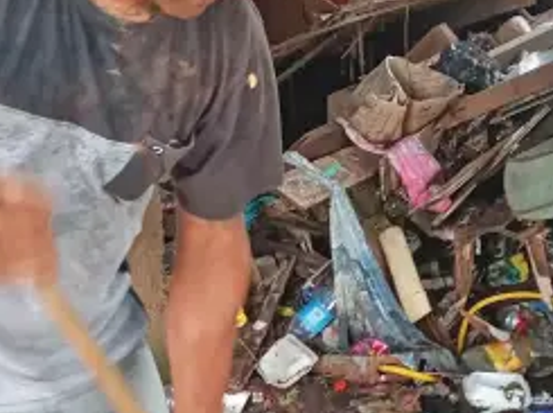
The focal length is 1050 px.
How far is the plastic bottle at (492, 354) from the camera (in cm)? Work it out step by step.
Edge pixels: (461, 355), (531, 359)
Physical size ~ 30.5 cm
Size in the image = sqrt((531 - 461)**2 + (359 - 355)**2) = 70 px
Depth = focal length * physical size / size in the image = 1050 * 30.5 / 70 = 457.5 cm
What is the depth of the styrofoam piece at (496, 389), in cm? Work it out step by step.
Edge pixels: (462, 391), (530, 391)
Physical size ~ 28.5 cm
Size in the image = 530 - 462 = 68 px
Depth = focal length * physical size / size in the image = 1050 * 28.5 / 68 = 440.1 cm
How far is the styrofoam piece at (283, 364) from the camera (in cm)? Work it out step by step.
Edge pixels: (305, 343), (265, 384)
Physical size ~ 24.4 cm
Size in the image = sqrt((305 - 265)**2 + (384 - 343)**2) = 57 px
Depth = focal length * physical size / size in the image = 1050 * 24.4 / 57 = 449.5 cm
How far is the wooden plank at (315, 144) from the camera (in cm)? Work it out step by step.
Edge pixels: (290, 150), (339, 125)
Physical size ~ 25.3 cm
Size in the image = sqrt((339 - 290)**2 + (150 - 125)**2) = 55 px
Depth = focal length * physical size / size in the image = 1050 * 25.3 / 55 = 483.0 cm
